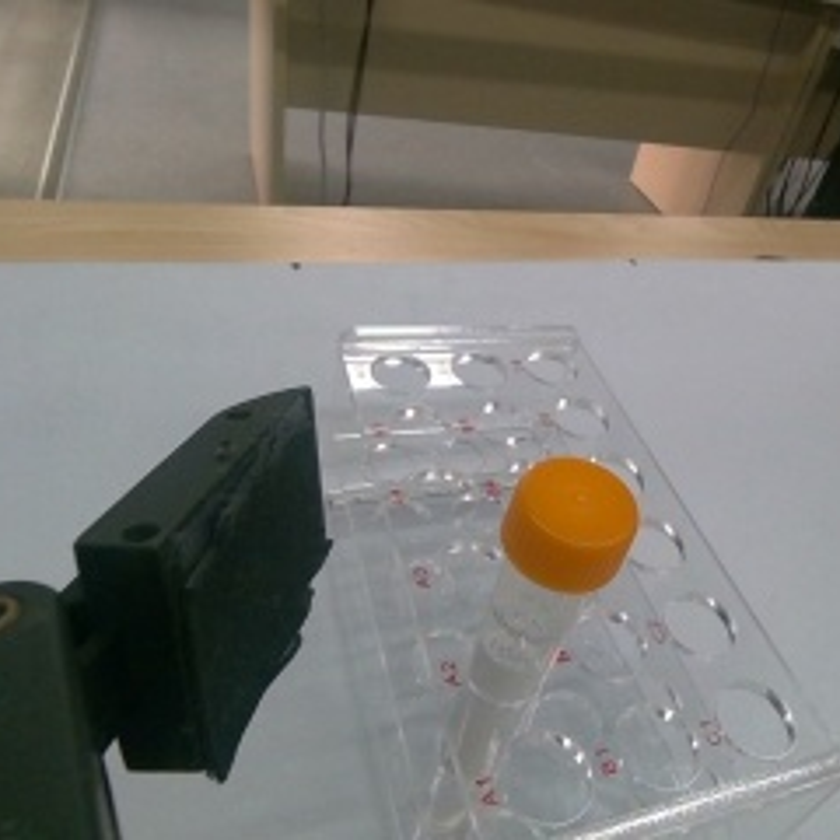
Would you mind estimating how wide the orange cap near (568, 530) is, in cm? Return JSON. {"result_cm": 1.9}
